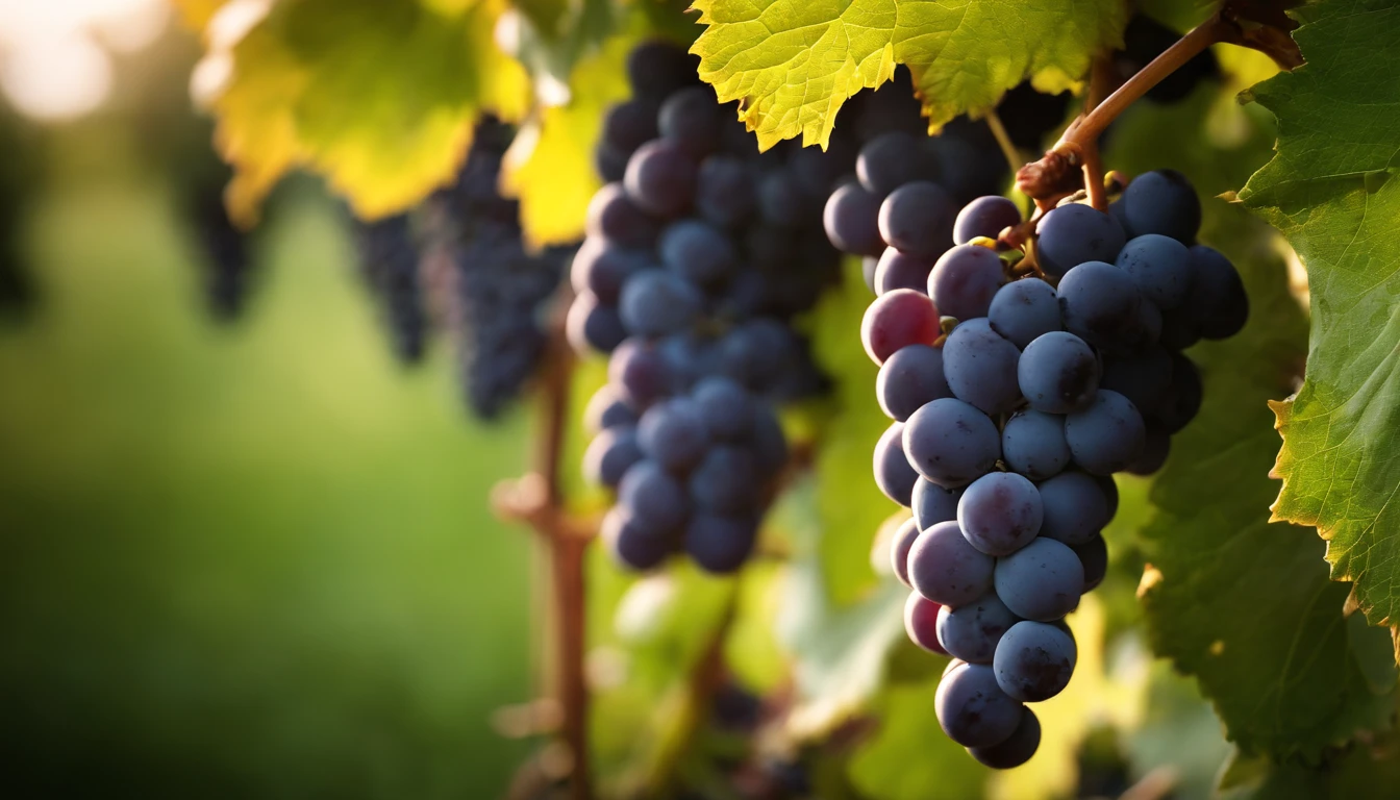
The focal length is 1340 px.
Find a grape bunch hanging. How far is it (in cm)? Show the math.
Location: (1024, 418)
Opposite edges: (965, 746), (1066, 203)
Size in the image = sqrt((1066 - 965)^2 + (746 - 203)^2) = 552 px
True size ≈ 9.4 cm
Depth = focal length * true size / size in the image = 1340 * 9.4 / 552 = 22.8 cm
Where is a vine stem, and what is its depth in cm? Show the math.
Location: (1142, 84)
Opposite edges: (1052, 151), (1224, 19)
Size in the image = sqrt((1224 - 1052)^2 + (151 - 19)^2) = 217 px
True size ≈ 3.7 cm
Depth = focal length * true size / size in the image = 1340 * 3.7 / 217 = 22.8 cm
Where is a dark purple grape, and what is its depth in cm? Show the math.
Location: (951, 443)
Opposite edges: (895, 423), (1000, 453)
Size in the image = sqrt((1000 - 895)^2 + (453 - 423)^2) = 109 px
True size ≈ 1.8 cm
Depth = focal length * true size / size in the image = 1340 * 1.8 / 109 = 22.1 cm
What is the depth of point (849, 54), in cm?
24.0
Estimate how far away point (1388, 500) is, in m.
0.217
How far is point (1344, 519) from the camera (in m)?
0.219
